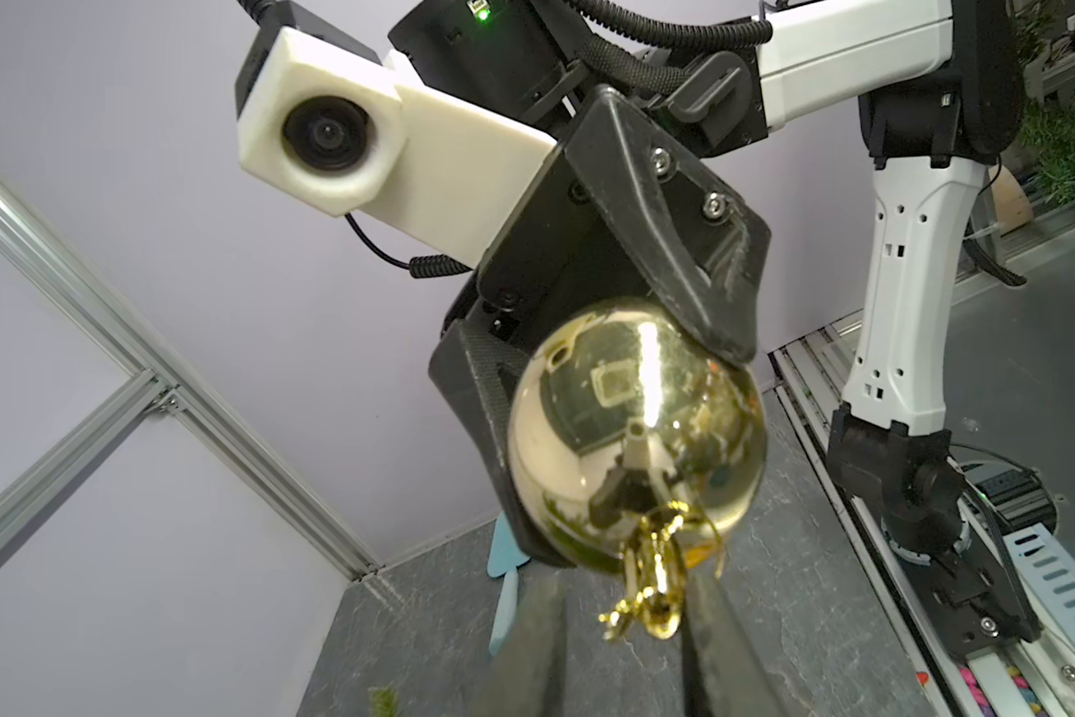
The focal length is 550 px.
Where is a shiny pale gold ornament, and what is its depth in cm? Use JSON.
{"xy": [634, 435], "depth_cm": 9.6}
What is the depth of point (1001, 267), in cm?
69.9
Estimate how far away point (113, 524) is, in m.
0.627
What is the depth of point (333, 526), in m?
0.865
